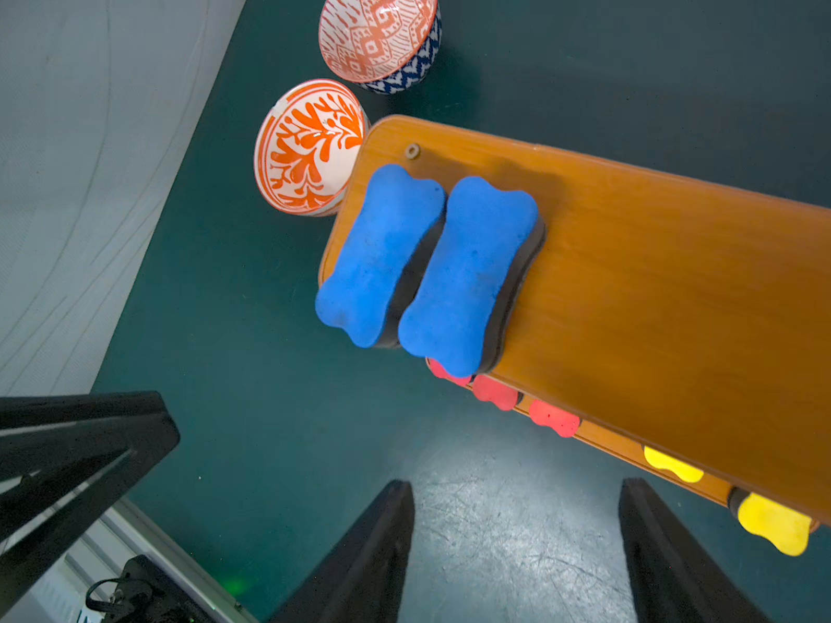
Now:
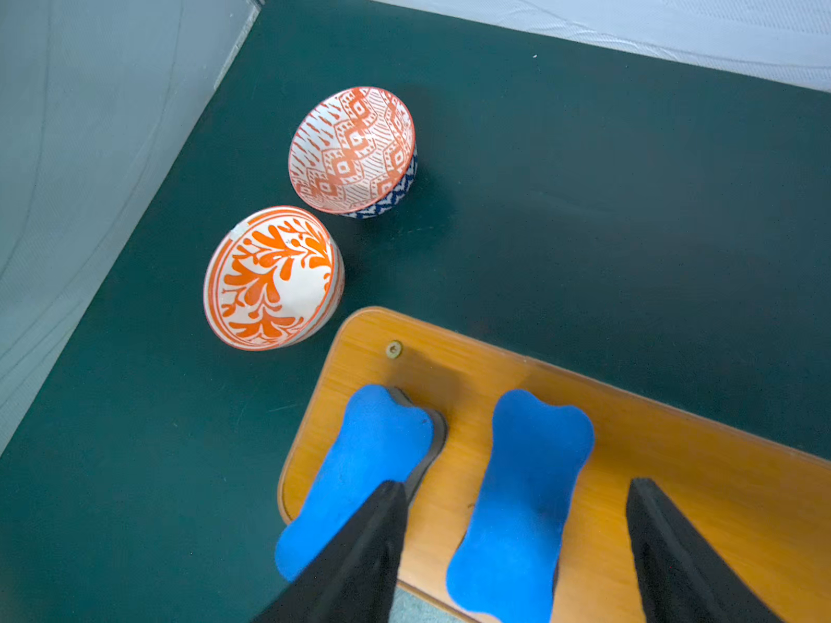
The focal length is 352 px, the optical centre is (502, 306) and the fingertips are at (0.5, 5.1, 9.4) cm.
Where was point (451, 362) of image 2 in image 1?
[463, 158]
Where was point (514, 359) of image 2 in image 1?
[525, 148]
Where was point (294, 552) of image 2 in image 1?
[330, 302]
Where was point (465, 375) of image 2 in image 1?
[475, 168]
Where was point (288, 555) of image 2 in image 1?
[325, 305]
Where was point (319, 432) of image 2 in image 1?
[349, 212]
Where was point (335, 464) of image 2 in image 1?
[360, 231]
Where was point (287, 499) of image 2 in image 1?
[325, 269]
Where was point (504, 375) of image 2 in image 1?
[512, 163]
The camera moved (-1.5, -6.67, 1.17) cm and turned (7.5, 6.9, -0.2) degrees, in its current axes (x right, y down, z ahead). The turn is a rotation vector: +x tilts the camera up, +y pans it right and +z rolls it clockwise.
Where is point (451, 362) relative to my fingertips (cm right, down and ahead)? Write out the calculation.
In image 1: (463, 158)
Lens distortion: small, but non-square pixels can throw off triangulation
Estimated depth ~ 15.7 cm
Right of the camera ~ -2.3 cm
Down from the camera ~ 2.3 cm
Offset = (right, down, depth) - fingertips = (-2.3, 2.3, 15.7) - (0.5, 5.1, 9.4) = (-2.8, -2.8, 6.3) cm
Between the fingers? no
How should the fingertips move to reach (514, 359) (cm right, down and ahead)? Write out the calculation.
In image 1: (525, 148)
Lens distortion: small, but non-square pixels can throw off triangulation
Estimated depth ~ 15.3 cm
Right of the camera ~ 0.5 cm
Down from the camera ~ 2.1 cm
Offset = (right, down, depth) - fingertips = (0.5, 2.1, 15.3) - (0.5, 5.1, 9.4) = (0.0, -3.0, 5.9) cm
Between the fingers? no
